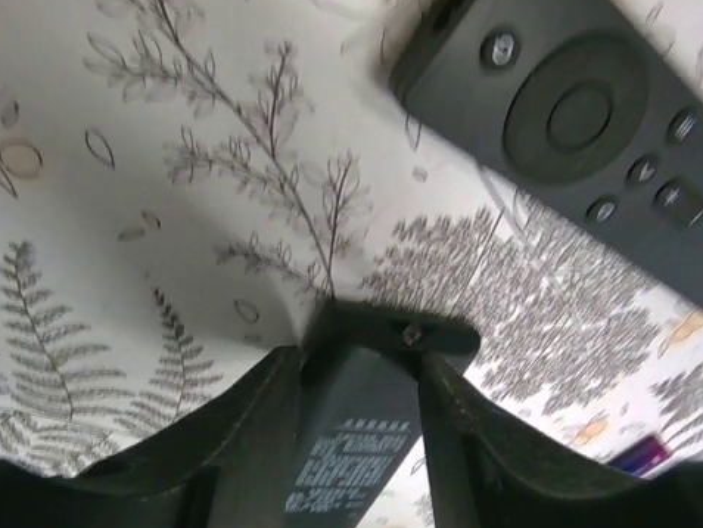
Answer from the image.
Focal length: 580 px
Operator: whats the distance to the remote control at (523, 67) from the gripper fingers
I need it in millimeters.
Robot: 80 mm.
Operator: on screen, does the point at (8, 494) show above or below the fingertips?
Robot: Below.
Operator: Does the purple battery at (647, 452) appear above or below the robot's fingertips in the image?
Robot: Below.
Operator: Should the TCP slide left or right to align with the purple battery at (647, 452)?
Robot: Right.
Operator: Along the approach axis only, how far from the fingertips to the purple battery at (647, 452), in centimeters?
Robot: 2.2 cm.
